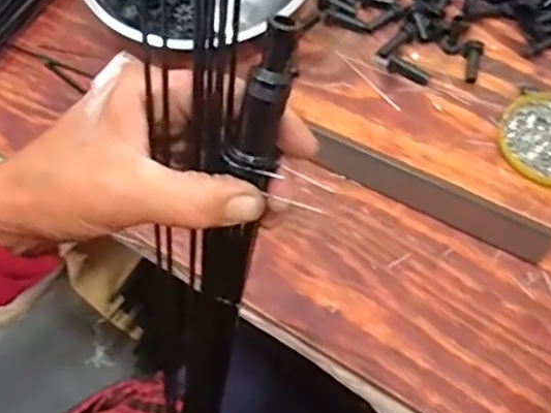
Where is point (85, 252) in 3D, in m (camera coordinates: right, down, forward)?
(-0.354, 0.084, 1.180)

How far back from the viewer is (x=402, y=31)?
1.884ft

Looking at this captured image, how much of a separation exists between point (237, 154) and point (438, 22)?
1.243ft

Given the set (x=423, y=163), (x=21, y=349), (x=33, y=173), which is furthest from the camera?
(x=21, y=349)

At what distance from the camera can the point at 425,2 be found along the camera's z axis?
1.922 ft

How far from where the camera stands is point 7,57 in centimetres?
58.3

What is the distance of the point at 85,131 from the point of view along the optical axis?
0.871ft

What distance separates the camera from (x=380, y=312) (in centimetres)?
45.8

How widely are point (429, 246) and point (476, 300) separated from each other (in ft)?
0.167

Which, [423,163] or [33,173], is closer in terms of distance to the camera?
[33,173]

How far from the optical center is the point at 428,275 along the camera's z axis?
470mm

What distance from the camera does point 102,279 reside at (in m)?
1.242

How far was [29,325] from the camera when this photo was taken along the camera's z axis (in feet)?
4.094

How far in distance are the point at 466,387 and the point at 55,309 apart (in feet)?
3.366

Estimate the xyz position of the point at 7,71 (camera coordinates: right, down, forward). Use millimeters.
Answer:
(-251, -127, 581)

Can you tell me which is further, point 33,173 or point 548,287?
point 548,287

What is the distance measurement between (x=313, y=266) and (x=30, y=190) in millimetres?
253

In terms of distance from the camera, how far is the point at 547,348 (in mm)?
445

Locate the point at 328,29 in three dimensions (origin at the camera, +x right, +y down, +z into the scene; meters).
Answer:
(0.050, -0.169, 0.590)

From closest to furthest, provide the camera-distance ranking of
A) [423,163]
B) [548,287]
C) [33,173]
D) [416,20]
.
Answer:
1. [33,173]
2. [548,287]
3. [423,163]
4. [416,20]

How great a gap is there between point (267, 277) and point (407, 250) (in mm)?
108

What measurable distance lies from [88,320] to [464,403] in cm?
96.9
